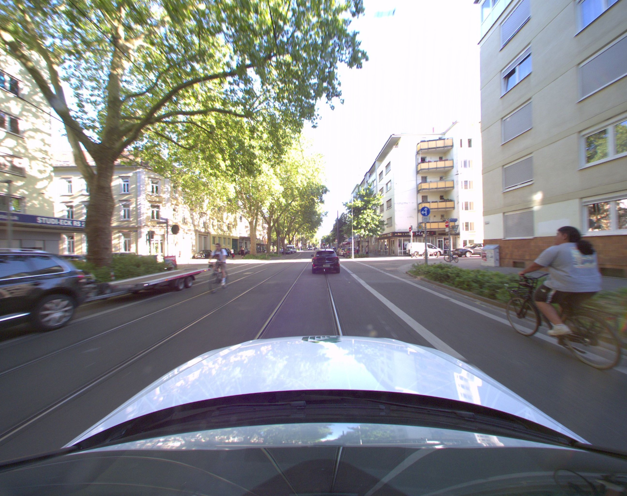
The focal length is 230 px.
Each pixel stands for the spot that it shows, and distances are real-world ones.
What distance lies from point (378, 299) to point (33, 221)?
76.8ft

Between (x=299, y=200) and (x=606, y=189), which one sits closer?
(x=606, y=189)

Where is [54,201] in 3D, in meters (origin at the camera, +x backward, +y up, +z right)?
(-18.79, 3.55, -21.11)

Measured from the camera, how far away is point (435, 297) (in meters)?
7.35

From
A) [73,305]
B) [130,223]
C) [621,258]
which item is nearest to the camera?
[73,305]

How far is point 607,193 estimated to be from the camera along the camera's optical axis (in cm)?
892

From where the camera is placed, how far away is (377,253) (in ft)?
124

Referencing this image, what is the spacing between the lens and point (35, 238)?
682 inches

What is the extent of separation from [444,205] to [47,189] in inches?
1595

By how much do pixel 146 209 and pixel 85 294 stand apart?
31.4 metres

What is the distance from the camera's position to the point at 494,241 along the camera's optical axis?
14.6 meters

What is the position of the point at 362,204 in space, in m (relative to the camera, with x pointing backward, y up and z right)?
(-32.08, 5.70, 6.11)

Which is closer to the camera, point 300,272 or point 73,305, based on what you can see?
point 73,305

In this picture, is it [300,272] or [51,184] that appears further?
[51,184]

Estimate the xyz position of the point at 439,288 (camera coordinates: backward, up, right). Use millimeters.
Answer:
(-8934, -1575, 4645)

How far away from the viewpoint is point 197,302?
22.4 ft

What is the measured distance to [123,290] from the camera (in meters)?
7.49

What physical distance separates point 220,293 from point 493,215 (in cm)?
1620

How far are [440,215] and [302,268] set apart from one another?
986 inches

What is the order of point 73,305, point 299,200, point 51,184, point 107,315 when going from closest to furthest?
point 73,305 < point 107,315 < point 51,184 < point 299,200

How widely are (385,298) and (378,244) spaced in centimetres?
3659

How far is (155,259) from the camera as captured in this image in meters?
12.6

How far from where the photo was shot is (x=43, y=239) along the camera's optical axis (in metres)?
17.8
